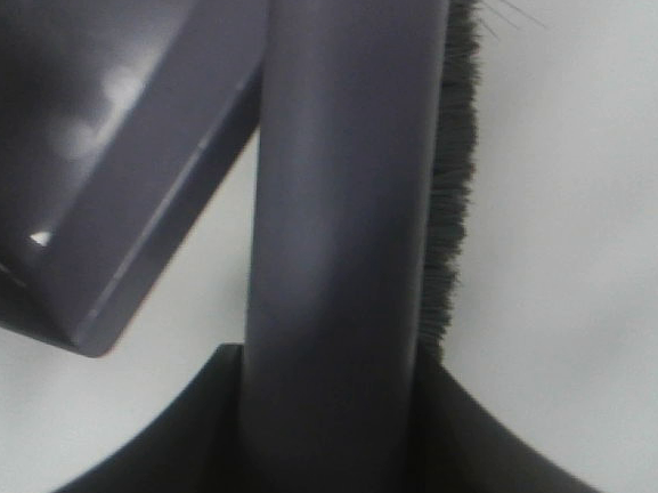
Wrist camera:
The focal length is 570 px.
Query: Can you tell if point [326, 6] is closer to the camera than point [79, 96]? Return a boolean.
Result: True
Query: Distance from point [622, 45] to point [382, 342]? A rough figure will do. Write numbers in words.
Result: Thirteen centimetres
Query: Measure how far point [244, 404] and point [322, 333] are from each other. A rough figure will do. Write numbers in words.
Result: Two centimetres
